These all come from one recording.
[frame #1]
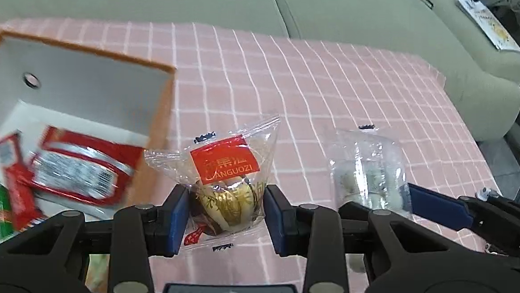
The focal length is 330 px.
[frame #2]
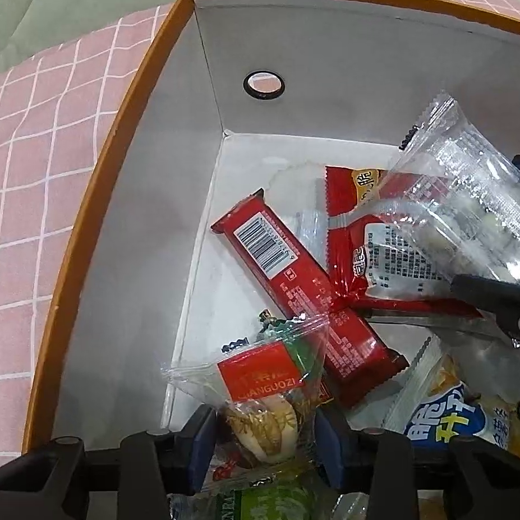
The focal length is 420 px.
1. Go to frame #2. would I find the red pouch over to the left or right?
right
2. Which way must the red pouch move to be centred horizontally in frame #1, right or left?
right
